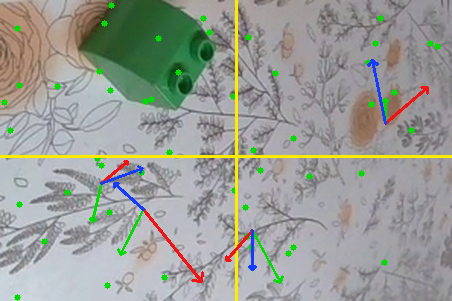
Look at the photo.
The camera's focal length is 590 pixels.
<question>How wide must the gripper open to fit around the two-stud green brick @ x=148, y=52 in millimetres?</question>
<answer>Best guess: 42 millimeters.</answer>
